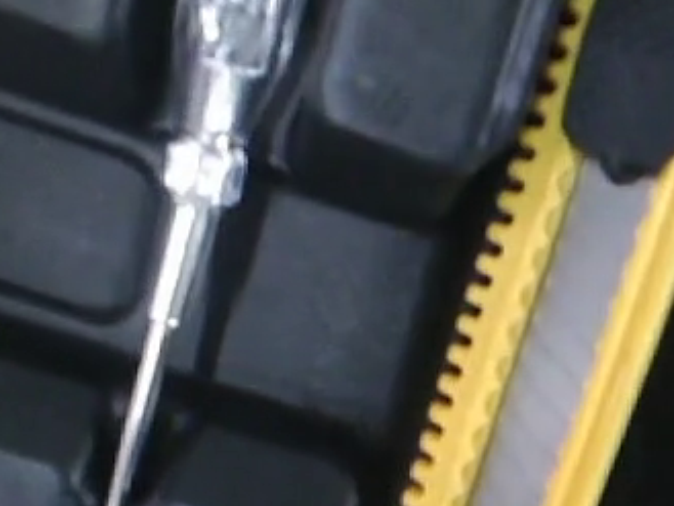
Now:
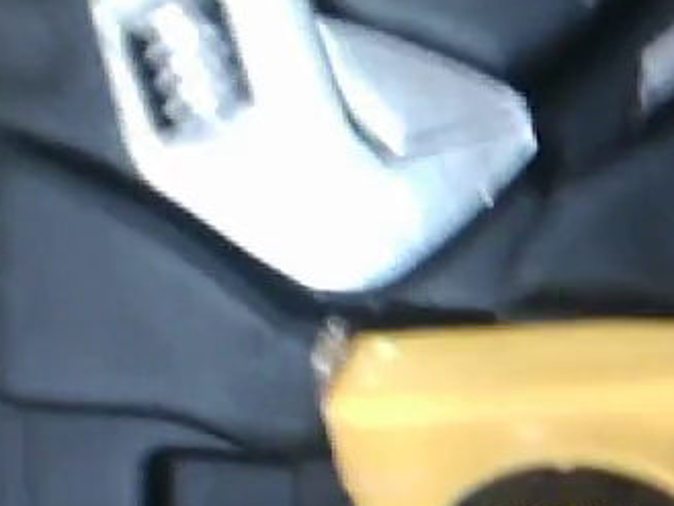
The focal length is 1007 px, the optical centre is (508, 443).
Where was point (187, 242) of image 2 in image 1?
out of view
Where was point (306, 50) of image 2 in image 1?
out of view
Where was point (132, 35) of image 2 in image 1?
out of view
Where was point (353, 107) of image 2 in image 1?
out of view
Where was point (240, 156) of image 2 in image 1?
out of view
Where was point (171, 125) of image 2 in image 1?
out of view
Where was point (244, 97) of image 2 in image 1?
out of view
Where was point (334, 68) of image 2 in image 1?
out of view
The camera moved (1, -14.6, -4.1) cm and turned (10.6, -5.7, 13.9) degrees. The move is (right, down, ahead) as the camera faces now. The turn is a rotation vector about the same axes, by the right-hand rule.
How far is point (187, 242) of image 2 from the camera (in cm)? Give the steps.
Same point in image 1: out of view, so can't triangulate
Depth ≈ 13.7 cm
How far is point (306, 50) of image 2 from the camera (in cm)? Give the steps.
Same point in image 1: out of view, so can't triangulate
Depth ≈ 13.1 cm
